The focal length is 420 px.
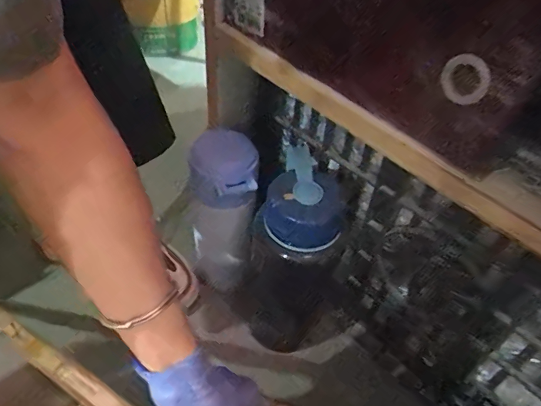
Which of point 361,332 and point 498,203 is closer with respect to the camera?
point 498,203

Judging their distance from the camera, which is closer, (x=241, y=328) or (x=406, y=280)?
(x=406, y=280)

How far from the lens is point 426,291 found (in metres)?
0.408

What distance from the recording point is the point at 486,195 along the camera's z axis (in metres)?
0.241

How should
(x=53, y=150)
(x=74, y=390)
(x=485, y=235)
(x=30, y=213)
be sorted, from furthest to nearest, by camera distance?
(x=74, y=390) → (x=485, y=235) → (x=30, y=213) → (x=53, y=150)

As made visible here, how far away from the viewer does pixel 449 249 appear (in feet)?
1.171

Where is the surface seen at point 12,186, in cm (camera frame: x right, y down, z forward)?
(-15.2, -1.0, 24.4)

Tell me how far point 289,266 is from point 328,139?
0.185 metres

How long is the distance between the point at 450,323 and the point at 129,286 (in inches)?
11.93

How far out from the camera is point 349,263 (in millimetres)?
463

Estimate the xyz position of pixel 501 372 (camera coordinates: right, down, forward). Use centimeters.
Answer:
(21.3, 15.6, 38.2)

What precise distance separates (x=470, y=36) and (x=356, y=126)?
0.285 ft

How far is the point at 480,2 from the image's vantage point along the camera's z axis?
0.206m

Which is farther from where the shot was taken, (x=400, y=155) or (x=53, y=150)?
(x=400, y=155)

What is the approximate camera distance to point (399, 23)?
29.8 cm

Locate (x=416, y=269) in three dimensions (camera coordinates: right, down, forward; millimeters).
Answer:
(142, 65, 403)

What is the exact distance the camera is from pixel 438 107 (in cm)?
26.0

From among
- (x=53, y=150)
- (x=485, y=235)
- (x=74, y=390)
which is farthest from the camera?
(x=74, y=390)

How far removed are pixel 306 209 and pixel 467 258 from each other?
0.140 m

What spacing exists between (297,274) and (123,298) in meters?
0.273

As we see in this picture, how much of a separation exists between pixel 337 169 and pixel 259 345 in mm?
230

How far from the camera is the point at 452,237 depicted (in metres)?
0.347

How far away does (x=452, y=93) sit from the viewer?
23.5cm
